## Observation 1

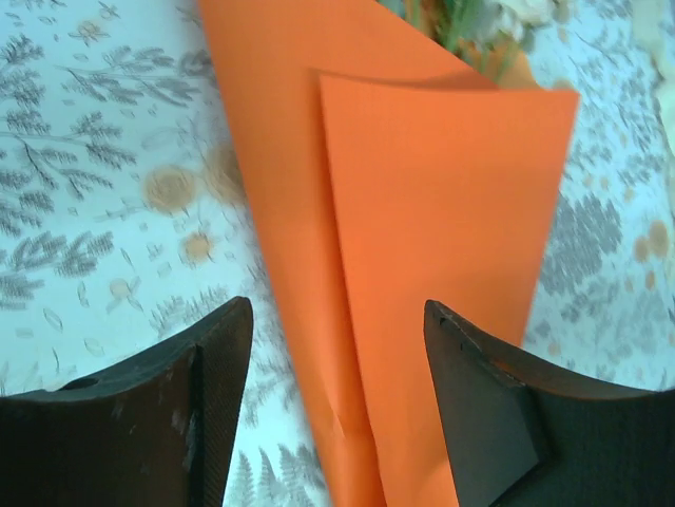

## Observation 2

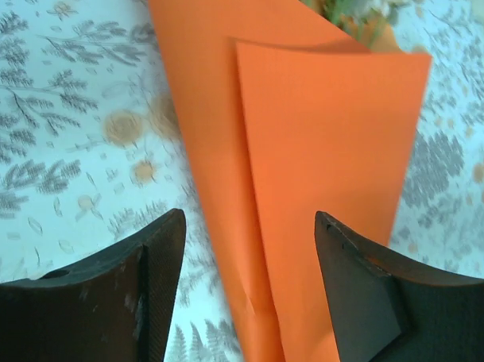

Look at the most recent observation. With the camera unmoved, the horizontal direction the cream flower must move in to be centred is right.
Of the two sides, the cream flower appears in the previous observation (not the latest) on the left.
